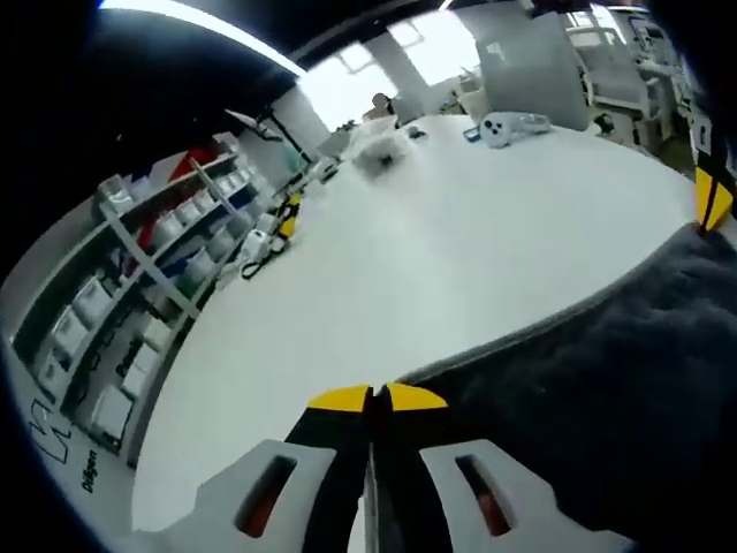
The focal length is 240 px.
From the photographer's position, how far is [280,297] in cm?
38.2

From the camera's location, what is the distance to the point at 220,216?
2.999 metres

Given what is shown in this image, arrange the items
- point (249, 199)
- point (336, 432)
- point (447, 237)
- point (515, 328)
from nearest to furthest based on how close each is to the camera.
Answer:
point (336, 432)
point (515, 328)
point (447, 237)
point (249, 199)

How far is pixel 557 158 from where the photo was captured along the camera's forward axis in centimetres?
22.7

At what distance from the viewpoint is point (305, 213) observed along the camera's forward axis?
0.747 meters

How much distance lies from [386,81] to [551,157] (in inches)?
198.70

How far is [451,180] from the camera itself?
0.342 metres

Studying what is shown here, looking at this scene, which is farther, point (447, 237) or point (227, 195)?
point (227, 195)

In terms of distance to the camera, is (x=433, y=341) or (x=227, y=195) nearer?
(x=433, y=341)

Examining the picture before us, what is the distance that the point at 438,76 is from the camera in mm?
3527

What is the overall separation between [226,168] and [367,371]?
444.4cm

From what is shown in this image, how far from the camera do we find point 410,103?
2.811 m

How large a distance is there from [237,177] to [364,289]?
3.869 metres

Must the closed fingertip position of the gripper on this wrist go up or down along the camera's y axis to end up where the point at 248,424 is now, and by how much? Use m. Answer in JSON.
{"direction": "down", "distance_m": 0.111}

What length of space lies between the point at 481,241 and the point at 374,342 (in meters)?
0.134

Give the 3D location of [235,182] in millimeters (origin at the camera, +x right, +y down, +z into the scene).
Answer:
(-2072, -1365, 3040)

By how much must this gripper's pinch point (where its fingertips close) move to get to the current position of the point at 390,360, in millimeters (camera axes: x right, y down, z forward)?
(15, 14, 50)

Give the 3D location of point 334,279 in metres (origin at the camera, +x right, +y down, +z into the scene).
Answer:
(-0.052, 0.007, 0.319)

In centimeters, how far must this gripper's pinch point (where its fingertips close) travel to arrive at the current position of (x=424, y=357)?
5.3

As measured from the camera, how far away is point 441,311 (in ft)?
0.597

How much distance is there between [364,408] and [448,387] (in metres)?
0.071

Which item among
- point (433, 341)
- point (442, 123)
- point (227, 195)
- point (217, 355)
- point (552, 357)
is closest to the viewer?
point (552, 357)

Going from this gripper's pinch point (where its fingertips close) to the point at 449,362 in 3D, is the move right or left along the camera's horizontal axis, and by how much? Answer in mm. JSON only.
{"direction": "right", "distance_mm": 52}

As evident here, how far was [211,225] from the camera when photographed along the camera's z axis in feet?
9.528

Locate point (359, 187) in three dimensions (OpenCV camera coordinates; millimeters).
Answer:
(-36, -226, 608)

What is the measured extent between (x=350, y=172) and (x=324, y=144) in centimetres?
180.6

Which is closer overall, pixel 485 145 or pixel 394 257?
pixel 394 257
